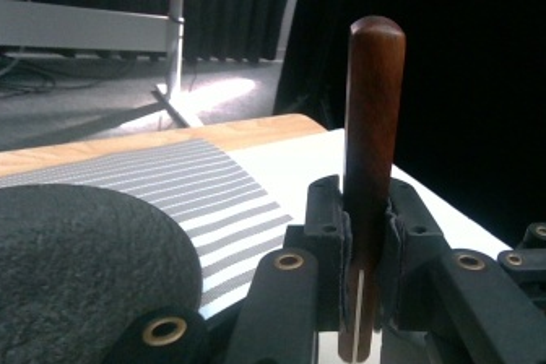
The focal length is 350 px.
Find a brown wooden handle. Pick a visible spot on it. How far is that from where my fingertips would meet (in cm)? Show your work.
Where the fingertips would meet: pixel (355, 218), depth ~ 11.4 cm
Brown wooden handle: pixel (376, 38), depth ~ 7.6 cm
Forward = object depth - fingertip depth = 7.6 - 11.4 = -3.8 cm
Right of the fingertips ~ 0.1 cm
Down from the fingertips ~ -4.1 cm
Total distance = sqrt(forward**2 + right**2 + down**2) = sqrt((-3.8)**2 + 0.1**2 + (-4.1)**2) = 5.6 cm
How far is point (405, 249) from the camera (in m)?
0.08
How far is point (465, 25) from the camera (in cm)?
90.2
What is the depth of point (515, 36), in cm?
80.3
